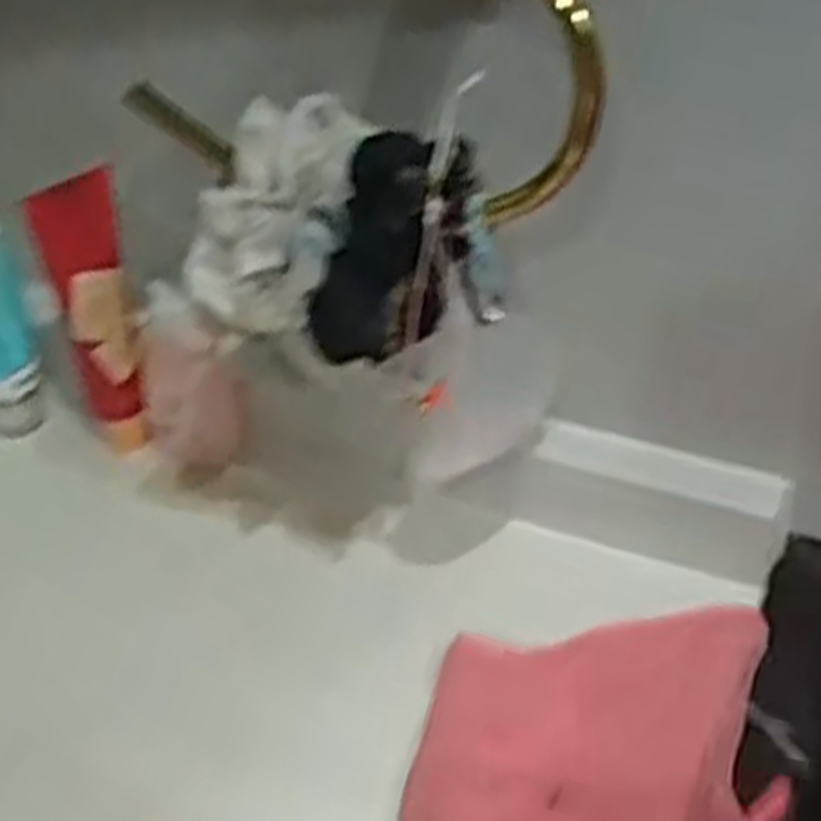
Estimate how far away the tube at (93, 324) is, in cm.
67.4
